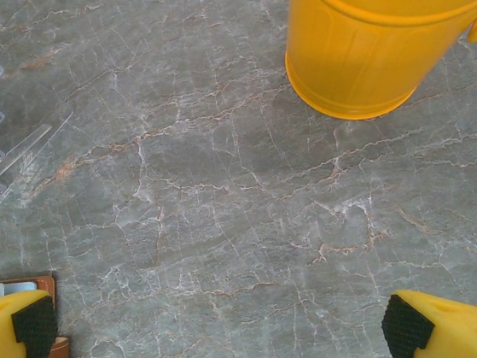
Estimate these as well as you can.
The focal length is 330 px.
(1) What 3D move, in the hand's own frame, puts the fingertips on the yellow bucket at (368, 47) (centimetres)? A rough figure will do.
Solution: right: 7 cm / up: 6 cm / forward: 9 cm
